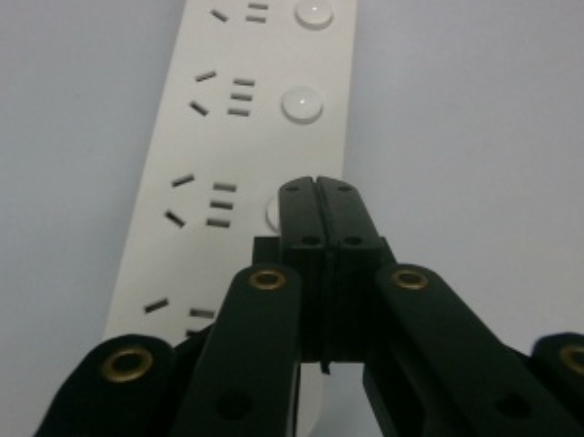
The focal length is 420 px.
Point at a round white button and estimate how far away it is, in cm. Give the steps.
Pixel: (301, 100)
Endpoints: (289, 91), (315, 117)
Size in the image = √((315 − 289)² + (117 − 91)²) = 37 px
True size ≈ 1.4 cm
Distance from the camera = focal length × true size / size in the image = 420 × 1.4 / 37 = 15.9 cm
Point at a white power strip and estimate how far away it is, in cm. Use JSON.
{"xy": [249, 131], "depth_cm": 15.0}
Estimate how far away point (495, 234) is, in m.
0.175
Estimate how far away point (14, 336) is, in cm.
15.4
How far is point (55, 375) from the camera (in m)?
0.150
